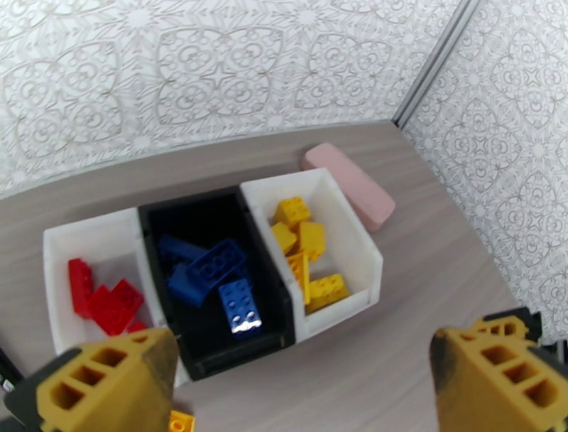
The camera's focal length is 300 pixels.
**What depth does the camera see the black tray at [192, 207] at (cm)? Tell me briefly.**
The distance from the camera to the black tray at [192, 207] is 30.5 centimetres.

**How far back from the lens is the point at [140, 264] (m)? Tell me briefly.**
The point at [140, 264] appears at a camera distance of 0.245 metres.

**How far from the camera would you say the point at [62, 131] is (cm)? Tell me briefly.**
The distance from the camera to the point at [62, 131] is 30.9 centimetres.

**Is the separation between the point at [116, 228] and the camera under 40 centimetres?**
yes

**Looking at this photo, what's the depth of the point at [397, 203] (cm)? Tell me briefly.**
The distance between the lens and the point at [397, 203] is 50.8 centimetres.

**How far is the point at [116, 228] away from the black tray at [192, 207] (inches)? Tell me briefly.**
As the crow flies, the point at [116, 228] to the black tray at [192, 207] is 3.6 inches.

